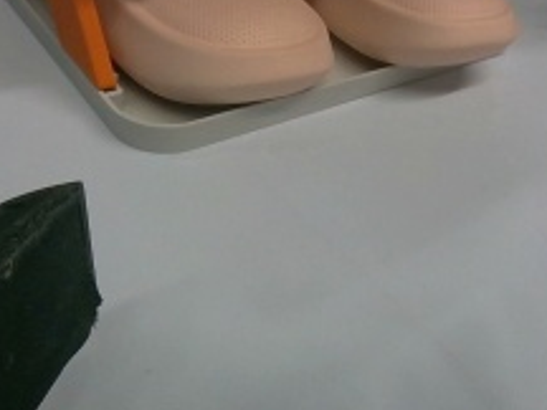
Question: Give me the range from the camera to the spot at pixel (x=322, y=41).
Options: 22 cm | 12 cm
Answer: 22 cm

Question: Give me the range from the camera to the spot at pixel (x=170, y=165).
Options: 20 cm | 13 cm
Answer: 20 cm

Question: Give me the range from the camera to the spot at pixel (x=322, y=188).
Options: 11 cm | 20 cm | 38 cm | 73 cm
Answer: 20 cm

Question: Give me the range from the camera to the spot at pixel (x=196, y=256).
Options: 8 cm | 17 cm
Answer: 17 cm

Question: Give me the range from the camera to the spot at pixel (x=122, y=163).
Options: 20 cm | 10 cm | 2 cm | 5 cm
Answer: 20 cm

Question: Give me the range from the camera to the spot at pixel (x=120, y=289).
Options: 8 cm | 16 cm | 63 cm | 32 cm
Answer: 16 cm

